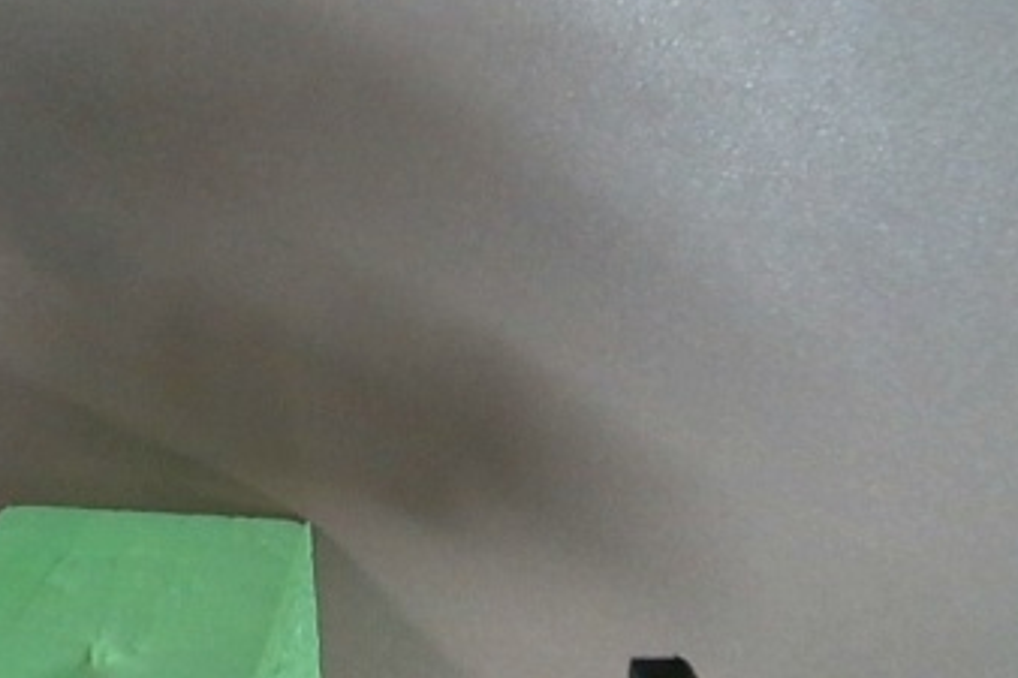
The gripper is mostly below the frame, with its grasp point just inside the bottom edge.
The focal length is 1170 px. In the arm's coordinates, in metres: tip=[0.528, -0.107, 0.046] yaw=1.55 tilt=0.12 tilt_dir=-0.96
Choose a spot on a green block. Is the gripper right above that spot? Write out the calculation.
Green block: at (121, 655)
Spot straight below the gripper: (301, 632)
Gap right in the image ≈ -0.024 m
Gap up in the image ≈ 0.003 m
Image right, in the arm's axes = (cos(yaw), sin(yaw)) = (cos(1.55), sin(1.55)) = (0.021, 1.000)
Image up, in the arm's axes = (-sin(yaw), cos(yaw)) = (-1.000, 0.021)
Move = gap right * image right + gap up * image up = -0.024 * (0.021, 1.000) + 0.003 * (-1.000, 0.021) = (-0.004, -0.024) m
New position = tip + move = (0.528, -0.107) + (-0.004, -0.024) = (0.524, -0.131) m
Distance to move = sqrt((-0.004)^2 + (-0.024)^2) = 0.024 m
Lined up (within 0.02 m)? 0.024 >= 0.02, so no
